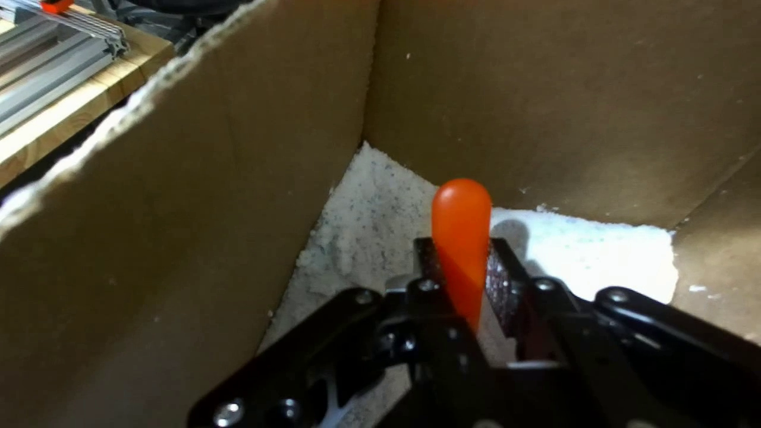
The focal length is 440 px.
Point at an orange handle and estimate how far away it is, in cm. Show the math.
Location: (461, 213)
Edges: (437, 252), (487, 255)
Size in pixels = sqrt((487 - 437)^2 + (255 - 252)^2) = 50 px
True size ≈ 1.8 cm
Distance from the camera = focal length * true size / size in pixels = 440 * 1.8 / 50 = 15.8 cm
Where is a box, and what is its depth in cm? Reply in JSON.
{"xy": [579, 100], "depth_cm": 16.2}
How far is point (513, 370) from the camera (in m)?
0.097
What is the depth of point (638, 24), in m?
0.139
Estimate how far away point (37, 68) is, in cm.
57.1
